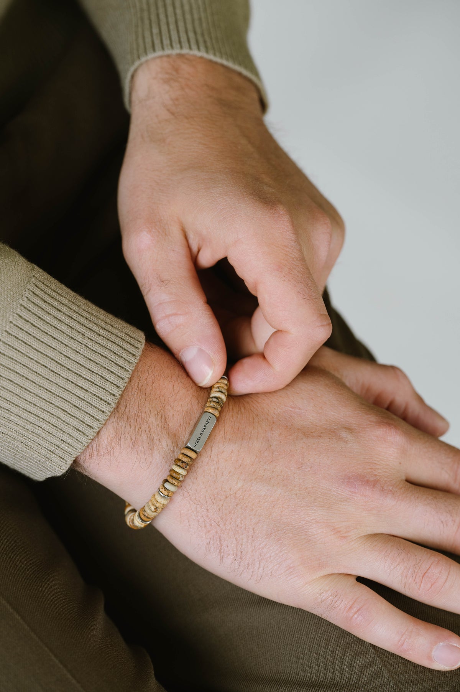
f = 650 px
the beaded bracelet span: 6.9 cm
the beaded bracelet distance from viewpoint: 25.7 cm
